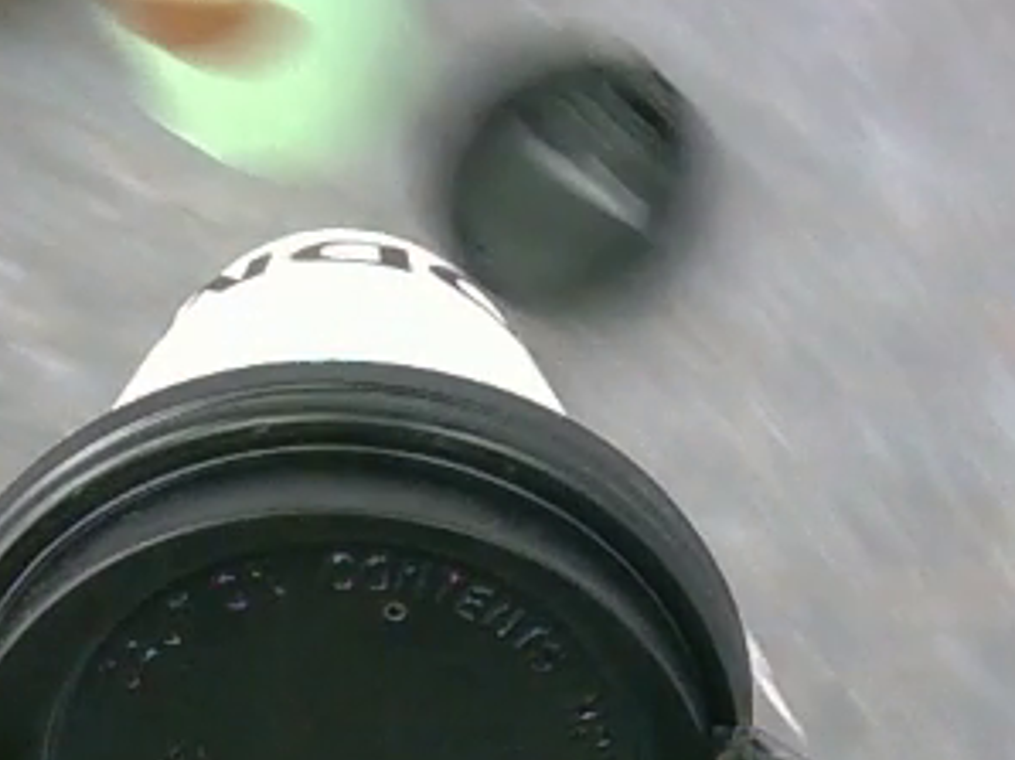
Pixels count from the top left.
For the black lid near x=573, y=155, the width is 3.1 in.
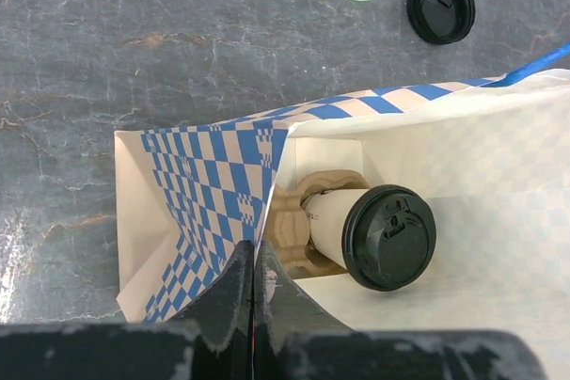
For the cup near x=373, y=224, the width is 4.3 in.
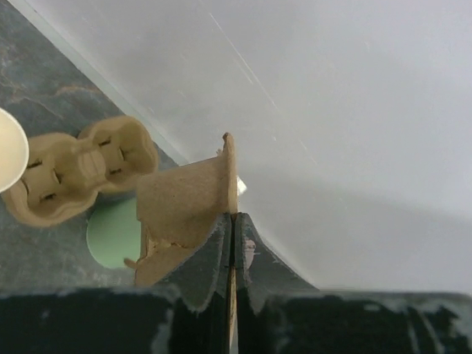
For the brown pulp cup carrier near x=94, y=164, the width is 3.9 in.
